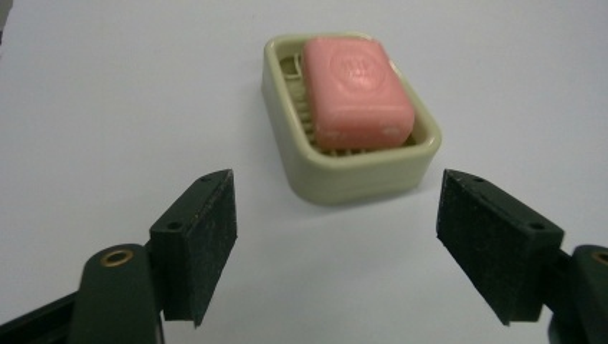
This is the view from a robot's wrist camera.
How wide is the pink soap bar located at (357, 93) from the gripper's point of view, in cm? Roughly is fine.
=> 5 centimeters
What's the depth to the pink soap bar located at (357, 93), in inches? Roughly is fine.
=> 6 inches
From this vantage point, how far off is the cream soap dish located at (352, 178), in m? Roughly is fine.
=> 0.16 meters
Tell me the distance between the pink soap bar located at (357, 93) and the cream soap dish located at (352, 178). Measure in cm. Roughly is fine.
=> 4 centimeters
